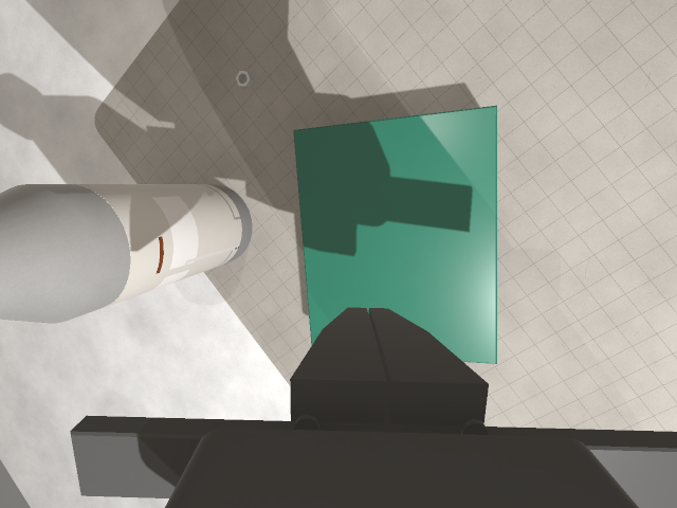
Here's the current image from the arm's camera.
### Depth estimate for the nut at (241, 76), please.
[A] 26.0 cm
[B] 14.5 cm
[A] 26.0 cm

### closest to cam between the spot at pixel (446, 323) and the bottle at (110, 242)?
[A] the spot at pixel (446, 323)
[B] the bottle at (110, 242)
[B] the bottle at (110, 242)

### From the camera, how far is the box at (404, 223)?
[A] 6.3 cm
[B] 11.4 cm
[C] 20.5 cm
[C] 20.5 cm

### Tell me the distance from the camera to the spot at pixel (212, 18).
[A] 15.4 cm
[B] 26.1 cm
[B] 26.1 cm

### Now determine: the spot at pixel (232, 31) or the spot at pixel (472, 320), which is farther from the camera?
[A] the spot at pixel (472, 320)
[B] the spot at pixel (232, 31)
[B] the spot at pixel (232, 31)

